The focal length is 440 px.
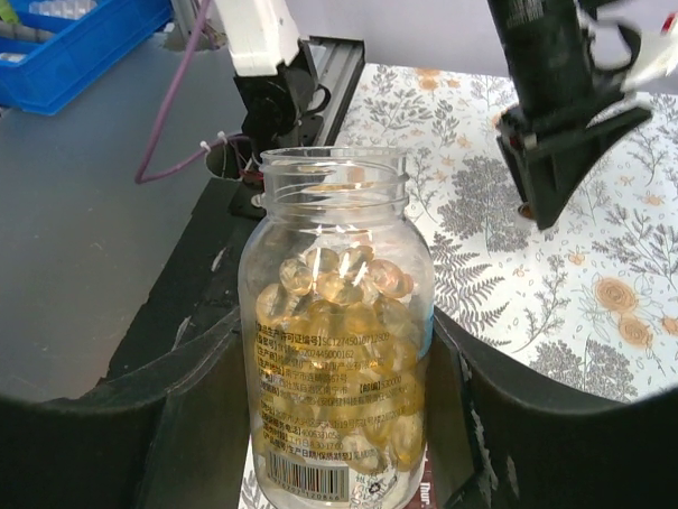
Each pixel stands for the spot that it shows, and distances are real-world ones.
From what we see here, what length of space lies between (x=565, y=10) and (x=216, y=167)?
42.0 cm

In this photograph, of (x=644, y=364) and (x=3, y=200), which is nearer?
(x=644, y=364)

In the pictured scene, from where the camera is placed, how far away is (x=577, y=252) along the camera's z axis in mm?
468

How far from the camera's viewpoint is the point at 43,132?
2.093ft

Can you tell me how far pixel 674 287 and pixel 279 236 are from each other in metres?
0.49

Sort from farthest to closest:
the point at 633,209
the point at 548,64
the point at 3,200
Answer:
1. the point at 3,200
2. the point at 633,209
3. the point at 548,64

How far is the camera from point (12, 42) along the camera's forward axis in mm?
672

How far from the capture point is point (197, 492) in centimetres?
8.3

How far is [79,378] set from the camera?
0.41 metres

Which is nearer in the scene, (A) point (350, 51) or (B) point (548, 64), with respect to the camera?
(B) point (548, 64)

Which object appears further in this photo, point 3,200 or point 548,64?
point 3,200

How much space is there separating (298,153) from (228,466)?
2.94 inches

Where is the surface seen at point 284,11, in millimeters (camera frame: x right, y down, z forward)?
(-53, -236, 425)

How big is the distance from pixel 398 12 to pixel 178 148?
397 mm

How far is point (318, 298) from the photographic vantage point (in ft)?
0.31

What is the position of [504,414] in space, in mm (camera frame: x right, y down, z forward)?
(26, 25, 67)

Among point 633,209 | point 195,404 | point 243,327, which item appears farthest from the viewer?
point 633,209

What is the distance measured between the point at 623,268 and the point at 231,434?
475mm

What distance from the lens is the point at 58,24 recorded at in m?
0.70

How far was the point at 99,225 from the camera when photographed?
52.2cm

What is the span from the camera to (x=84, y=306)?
455 millimetres

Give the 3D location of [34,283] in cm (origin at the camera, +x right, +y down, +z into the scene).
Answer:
(-33.1, 3.1, 47.8)

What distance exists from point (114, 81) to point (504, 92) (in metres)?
0.61
